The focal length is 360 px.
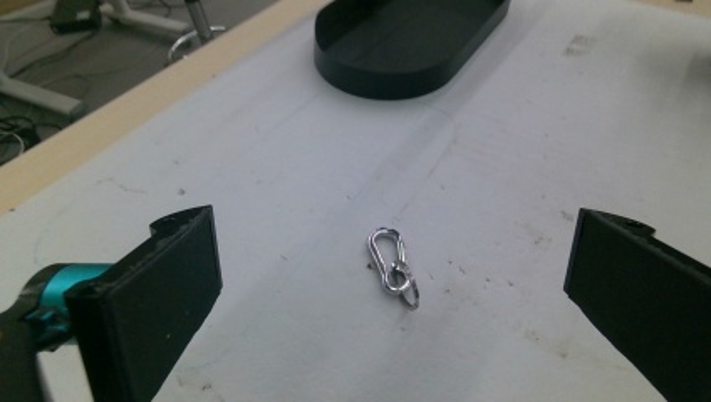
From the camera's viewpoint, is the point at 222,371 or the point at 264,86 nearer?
the point at 222,371

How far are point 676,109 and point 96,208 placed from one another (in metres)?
0.49

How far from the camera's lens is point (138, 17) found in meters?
1.61

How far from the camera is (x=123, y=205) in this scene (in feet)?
0.87

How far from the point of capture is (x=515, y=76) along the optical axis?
14.12 inches

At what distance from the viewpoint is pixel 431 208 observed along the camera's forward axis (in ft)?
0.85

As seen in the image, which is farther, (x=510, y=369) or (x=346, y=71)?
(x=346, y=71)

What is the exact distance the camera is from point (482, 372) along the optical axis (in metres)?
0.19

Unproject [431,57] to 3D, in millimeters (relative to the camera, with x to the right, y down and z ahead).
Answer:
(82, -149, 380)

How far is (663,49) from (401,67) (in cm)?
28.7

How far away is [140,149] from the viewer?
301 millimetres

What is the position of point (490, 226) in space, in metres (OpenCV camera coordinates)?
(0.094, 0.019, 0.251)

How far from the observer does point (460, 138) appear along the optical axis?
30.5cm

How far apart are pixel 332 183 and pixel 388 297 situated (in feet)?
0.32

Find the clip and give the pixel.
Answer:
(391,267)

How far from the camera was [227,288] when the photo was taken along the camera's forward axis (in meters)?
0.22

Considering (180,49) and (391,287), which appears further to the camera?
(180,49)

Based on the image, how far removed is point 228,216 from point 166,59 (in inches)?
63.27
